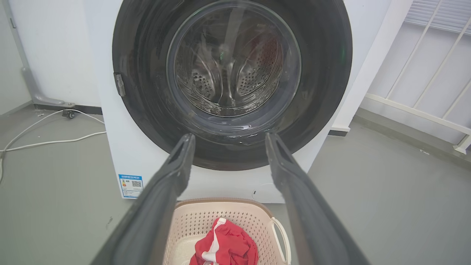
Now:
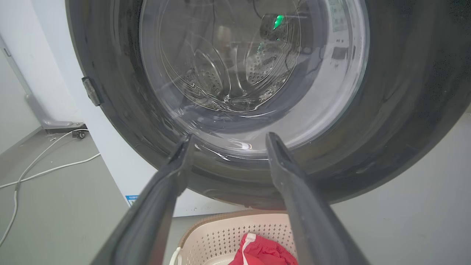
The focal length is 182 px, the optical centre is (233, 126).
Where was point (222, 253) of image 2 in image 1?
[195, 233]
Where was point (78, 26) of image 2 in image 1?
[124, 36]
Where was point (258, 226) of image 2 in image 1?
[229, 213]
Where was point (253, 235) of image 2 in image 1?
[224, 220]
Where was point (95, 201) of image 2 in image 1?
[81, 178]
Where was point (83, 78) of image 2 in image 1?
[115, 73]
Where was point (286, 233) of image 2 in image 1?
[250, 221]
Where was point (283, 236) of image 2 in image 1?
[248, 223]
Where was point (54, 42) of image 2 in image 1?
[96, 41]
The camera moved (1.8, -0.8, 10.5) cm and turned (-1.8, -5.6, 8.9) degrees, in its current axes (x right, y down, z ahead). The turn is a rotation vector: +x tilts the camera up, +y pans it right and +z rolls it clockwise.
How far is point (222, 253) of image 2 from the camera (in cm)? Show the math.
In image 1: (195, 233)
Lens distortion: small
Corrected for the turn = (195, 233) rotated by (1.8, 5.6, -8.9) degrees = (230, 227)
Shift in y = 227 - 253 = -26 px
Pixels from centre = 227 - 126 = 101 px
Depth = (focal length × move down - pixels from centre × move ahead) / shift = (182 × (-0.8) - 101 × 10.5) / (-26) = (-145.6 - 1060.5) / (-26) = -1206.1 / (-26) = 46.4 cm
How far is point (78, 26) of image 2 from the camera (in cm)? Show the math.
In image 1: (124, 36)
Lens distortion: too large to triangulate
Depth ≈ 23.9 cm
